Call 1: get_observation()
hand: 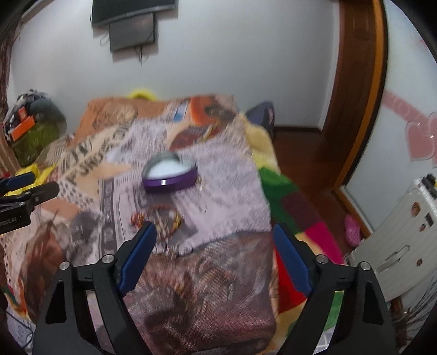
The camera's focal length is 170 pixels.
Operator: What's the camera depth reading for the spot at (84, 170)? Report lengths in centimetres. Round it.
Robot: Roughly 29 centimeters
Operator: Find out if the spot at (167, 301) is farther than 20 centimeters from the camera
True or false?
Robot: False
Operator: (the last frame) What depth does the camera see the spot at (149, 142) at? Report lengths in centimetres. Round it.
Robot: Roughly 39 centimeters
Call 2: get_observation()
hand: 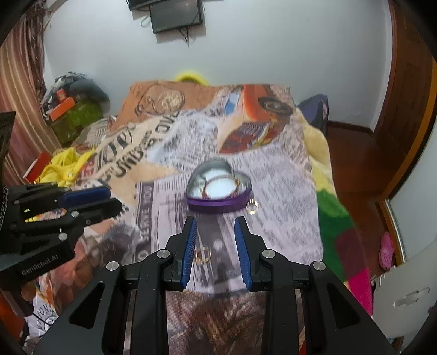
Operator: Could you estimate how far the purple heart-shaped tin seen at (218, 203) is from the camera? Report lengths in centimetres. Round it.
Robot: Roughly 23 centimeters
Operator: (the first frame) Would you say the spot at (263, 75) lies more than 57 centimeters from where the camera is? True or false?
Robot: True
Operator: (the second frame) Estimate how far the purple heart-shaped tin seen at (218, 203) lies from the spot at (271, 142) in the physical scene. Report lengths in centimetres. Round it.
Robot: Roughly 21 centimeters
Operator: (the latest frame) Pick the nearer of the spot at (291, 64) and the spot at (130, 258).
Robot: The spot at (130, 258)
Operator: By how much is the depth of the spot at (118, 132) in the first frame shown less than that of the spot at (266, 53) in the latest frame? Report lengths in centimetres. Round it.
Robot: 58 centimeters
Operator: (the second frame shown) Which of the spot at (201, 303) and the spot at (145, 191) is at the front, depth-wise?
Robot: The spot at (201, 303)
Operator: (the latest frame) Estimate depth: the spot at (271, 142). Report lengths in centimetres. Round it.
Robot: Roughly 36 centimeters
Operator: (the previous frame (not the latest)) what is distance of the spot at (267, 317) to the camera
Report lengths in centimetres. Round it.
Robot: Roughly 13 centimeters
